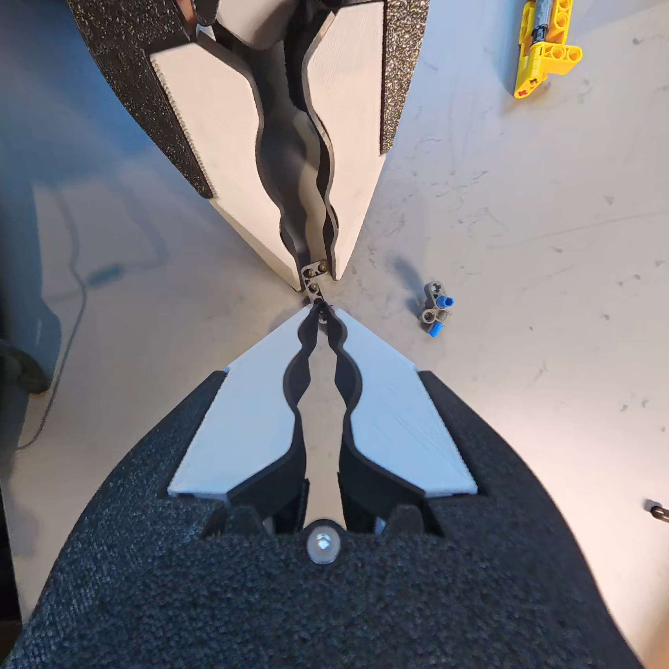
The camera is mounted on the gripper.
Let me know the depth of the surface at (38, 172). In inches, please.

6.5 inches

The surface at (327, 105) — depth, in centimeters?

10.5 centimeters

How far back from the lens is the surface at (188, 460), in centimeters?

6.8 centimeters

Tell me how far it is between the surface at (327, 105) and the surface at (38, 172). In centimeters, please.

16.5 centimeters

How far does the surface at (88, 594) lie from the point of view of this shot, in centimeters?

4.7 centimeters

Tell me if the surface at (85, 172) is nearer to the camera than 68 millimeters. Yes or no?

No

